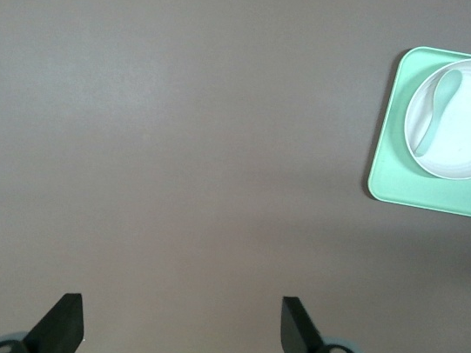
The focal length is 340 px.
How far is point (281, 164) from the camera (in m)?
0.605
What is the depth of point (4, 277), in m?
0.663
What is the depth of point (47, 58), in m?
0.585
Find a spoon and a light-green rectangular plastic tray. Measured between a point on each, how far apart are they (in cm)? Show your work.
Spoon: at (449, 82), depth: about 55.4 cm
Light-green rectangular plastic tray: at (397, 180), depth: about 59.9 cm
Gap in the image plane: about 17.3 cm
Depth gap = 59.9 - 55.4 = 4.5 cm
Total distance = sqrt(gap in the image plane^2 + depth gap^2) = sqrt(17.3^2 + 4.5^2) = 17.9 cm
